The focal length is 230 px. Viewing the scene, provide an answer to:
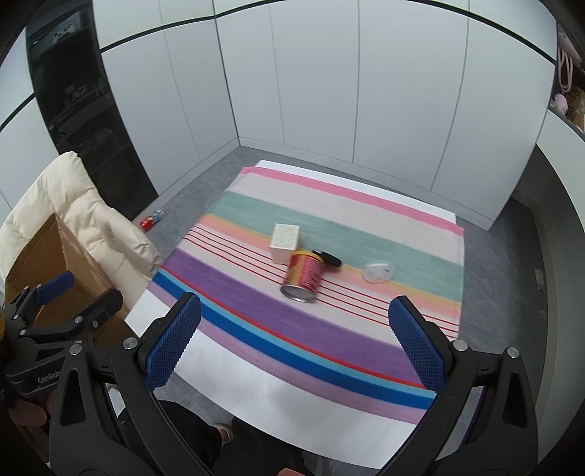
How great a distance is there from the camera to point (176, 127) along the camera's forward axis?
3.649 feet

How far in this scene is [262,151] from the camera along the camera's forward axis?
5.062 ft

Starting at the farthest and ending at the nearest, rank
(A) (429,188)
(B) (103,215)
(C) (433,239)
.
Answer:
1. (A) (429,188)
2. (B) (103,215)
3. (C) (433,239)

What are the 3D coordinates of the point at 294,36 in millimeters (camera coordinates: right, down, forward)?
(10, -967, 815)

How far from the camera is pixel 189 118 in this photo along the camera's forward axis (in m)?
1.157

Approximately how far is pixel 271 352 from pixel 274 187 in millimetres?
372

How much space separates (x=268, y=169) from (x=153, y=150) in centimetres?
90.3

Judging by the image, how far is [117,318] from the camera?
1.024 feet

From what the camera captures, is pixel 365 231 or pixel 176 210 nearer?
pixel 365 231

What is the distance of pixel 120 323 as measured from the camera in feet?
1.051

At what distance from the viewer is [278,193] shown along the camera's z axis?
1.713ft

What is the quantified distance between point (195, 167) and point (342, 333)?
4.624 feet

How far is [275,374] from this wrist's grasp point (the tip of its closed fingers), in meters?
0.226

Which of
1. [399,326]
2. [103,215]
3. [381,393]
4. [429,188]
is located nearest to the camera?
[399,326]

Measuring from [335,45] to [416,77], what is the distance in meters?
0.399

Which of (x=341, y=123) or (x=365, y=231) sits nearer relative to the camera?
(x=365, y=231)

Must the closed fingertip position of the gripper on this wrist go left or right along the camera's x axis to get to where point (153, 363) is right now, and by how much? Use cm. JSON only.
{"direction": "left", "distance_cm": 5.1}

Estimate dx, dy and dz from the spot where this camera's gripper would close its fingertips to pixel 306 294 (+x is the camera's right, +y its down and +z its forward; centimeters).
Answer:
(2.0, 5.8, 19.4)

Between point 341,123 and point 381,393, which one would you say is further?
point 341,123

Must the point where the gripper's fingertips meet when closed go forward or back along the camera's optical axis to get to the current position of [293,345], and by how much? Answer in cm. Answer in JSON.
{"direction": "forward", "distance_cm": 17.5}

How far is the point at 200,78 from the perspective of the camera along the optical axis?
1069mm

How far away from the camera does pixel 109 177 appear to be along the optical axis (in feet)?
2.823

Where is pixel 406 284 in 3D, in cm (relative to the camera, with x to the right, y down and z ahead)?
(19.7, 9.4, 34.9)

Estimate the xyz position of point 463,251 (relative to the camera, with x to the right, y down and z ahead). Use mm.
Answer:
(361, 44, 376)

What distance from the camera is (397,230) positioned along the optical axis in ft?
1.398

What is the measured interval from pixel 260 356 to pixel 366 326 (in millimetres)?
167

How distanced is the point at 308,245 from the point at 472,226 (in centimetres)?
112.7
